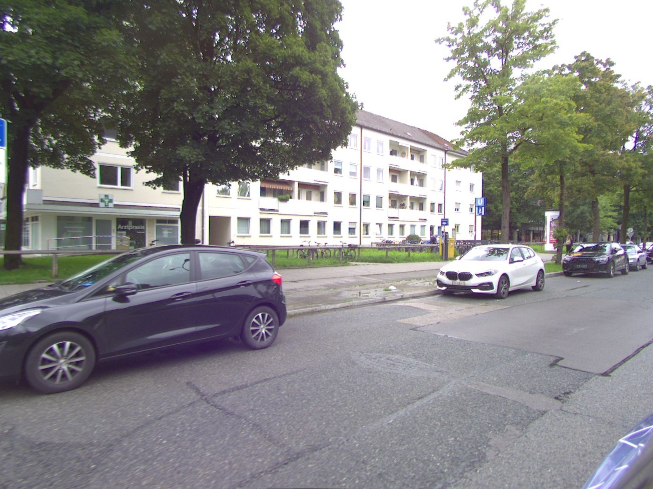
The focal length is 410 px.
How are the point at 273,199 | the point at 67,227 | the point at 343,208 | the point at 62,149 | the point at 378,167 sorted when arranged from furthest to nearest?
1. the point at 378,167
2. the point at 343,208
3. the point at 273,199
4. the point at 67,227
5. the point at 62,149

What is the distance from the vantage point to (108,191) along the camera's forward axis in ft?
82.8

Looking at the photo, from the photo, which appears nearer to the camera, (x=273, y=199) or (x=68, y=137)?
(x=68, y=137)

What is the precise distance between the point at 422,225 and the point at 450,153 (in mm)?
11297

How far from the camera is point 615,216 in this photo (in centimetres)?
7537

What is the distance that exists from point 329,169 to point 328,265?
897 inches

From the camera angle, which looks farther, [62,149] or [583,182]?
[583,182]

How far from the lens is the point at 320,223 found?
131 ft

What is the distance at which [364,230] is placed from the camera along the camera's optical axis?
1719 inches

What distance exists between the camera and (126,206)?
26094 millimetres

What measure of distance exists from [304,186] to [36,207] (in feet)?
71.9

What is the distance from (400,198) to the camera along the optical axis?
49.4 metres

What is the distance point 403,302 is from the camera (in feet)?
33.3

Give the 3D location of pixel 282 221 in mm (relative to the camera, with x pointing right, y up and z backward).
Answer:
(-3895, 2015, -35775)

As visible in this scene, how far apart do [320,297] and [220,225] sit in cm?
2434

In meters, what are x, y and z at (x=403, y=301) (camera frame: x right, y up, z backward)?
(1.93, -1.39, -10.34)

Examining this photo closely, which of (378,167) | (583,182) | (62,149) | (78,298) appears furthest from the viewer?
(378,167)

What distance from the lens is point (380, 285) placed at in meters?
12.8

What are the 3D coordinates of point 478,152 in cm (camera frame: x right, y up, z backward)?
(678, 394, -1833)

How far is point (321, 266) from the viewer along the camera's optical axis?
1724cm

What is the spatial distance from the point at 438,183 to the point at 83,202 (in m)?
41.6

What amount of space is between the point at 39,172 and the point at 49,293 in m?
23.4
